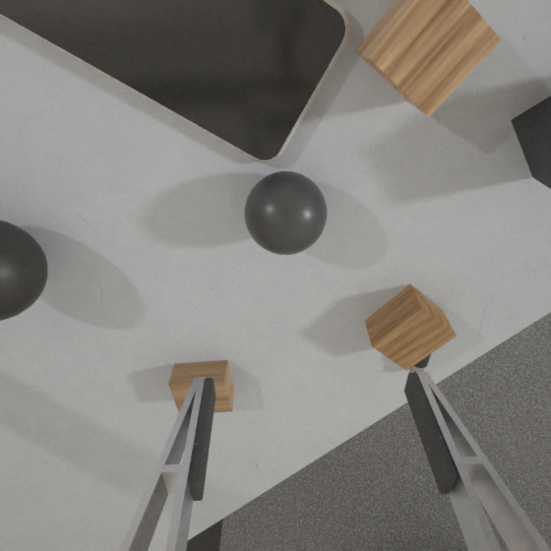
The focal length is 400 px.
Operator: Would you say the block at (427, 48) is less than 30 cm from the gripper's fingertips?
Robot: Yes.
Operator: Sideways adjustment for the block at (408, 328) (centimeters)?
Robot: To line the gripper up with the block at (408, 328), it needs to move 7.3 cm to the right.
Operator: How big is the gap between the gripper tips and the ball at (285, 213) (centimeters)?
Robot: The ball at (285, 213) sits 9.1 cm from the gripper's fingertips.
